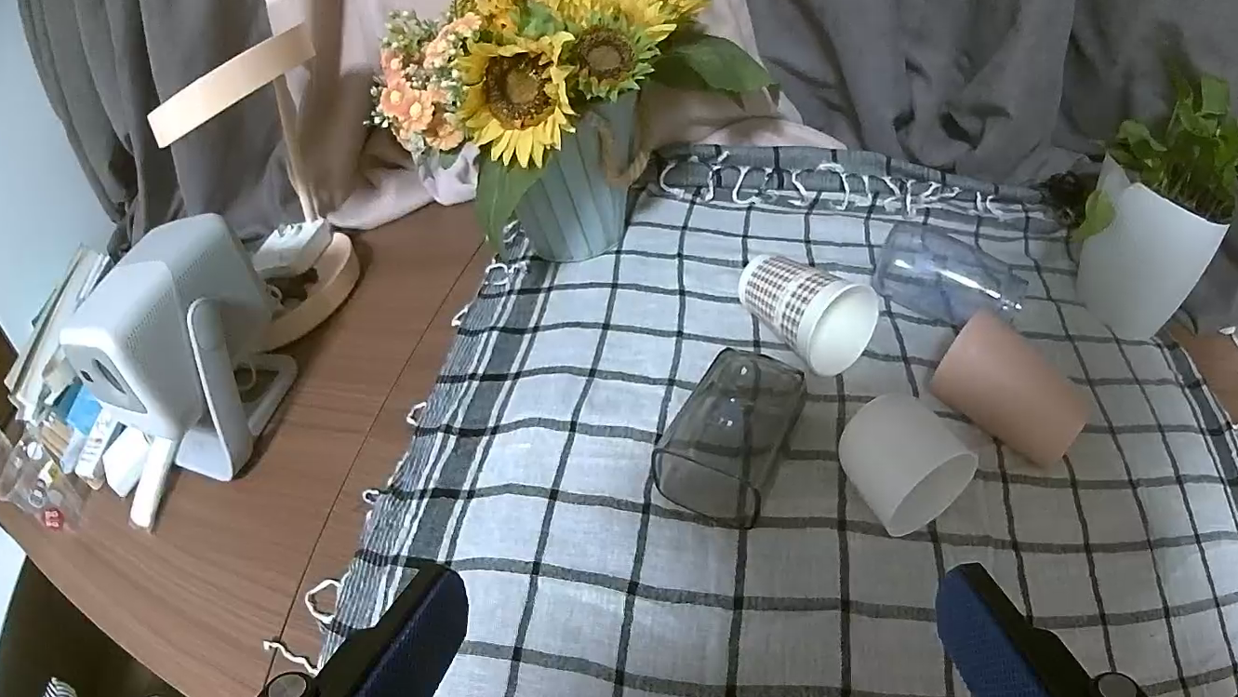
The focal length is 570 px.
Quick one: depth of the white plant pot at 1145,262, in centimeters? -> 38.3 centimeters
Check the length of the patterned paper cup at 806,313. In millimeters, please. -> 106 millimeters
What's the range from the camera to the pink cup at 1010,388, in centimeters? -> 33.4 centimeters
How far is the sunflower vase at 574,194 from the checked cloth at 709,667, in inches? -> 15.1 inches
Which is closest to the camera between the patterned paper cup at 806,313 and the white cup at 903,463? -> the white cup
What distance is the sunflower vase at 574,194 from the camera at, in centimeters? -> 45.9 centimeters
